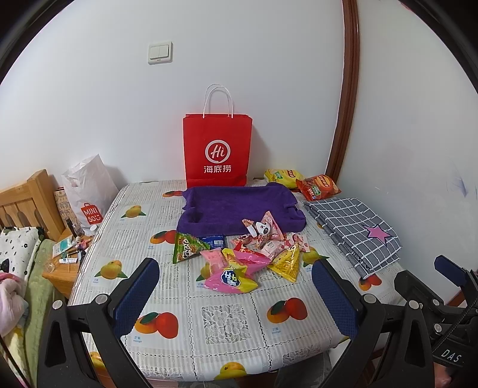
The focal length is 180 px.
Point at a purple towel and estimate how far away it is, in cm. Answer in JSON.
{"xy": [214, 210], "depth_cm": 56.0}
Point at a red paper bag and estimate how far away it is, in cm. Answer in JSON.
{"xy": [216, 140], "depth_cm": 56.7}
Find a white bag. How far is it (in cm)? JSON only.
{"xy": [90, 189], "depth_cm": 51.3}
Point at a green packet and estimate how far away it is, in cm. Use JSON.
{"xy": [188, 245], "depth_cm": 38.7}
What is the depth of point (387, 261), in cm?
37.8
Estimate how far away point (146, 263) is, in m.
0.094
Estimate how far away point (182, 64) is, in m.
0.476
